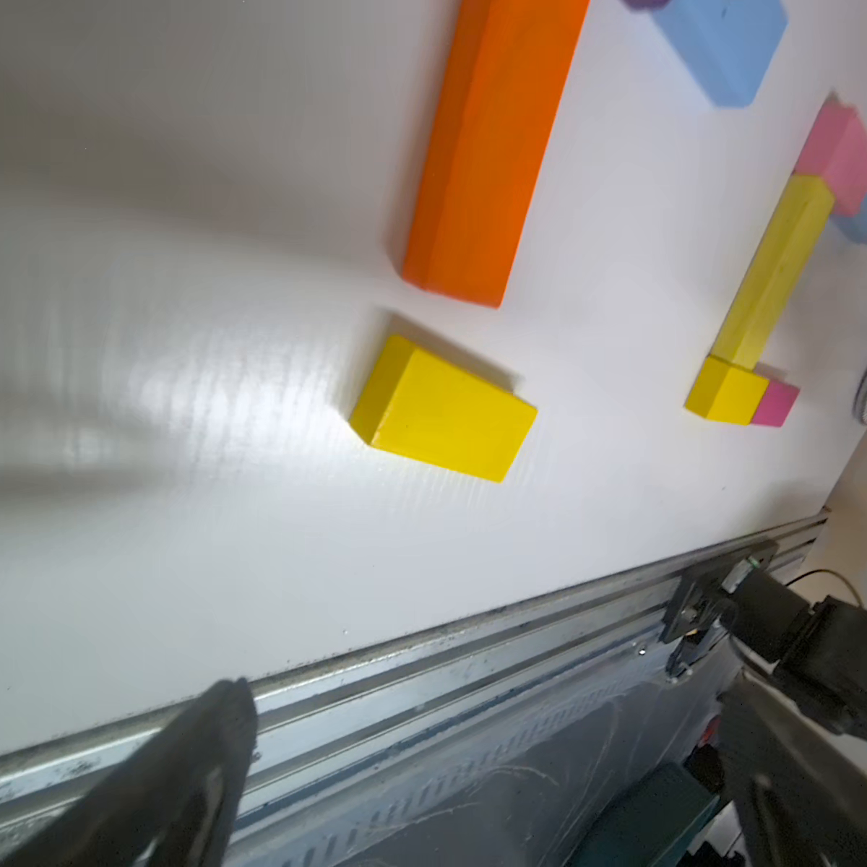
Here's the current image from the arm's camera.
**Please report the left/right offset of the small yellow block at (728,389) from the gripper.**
right: 13.0 cm

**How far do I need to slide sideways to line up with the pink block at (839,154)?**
right: 16.6 cm

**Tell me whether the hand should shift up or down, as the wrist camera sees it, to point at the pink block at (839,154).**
up

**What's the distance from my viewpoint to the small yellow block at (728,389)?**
26.3 cm

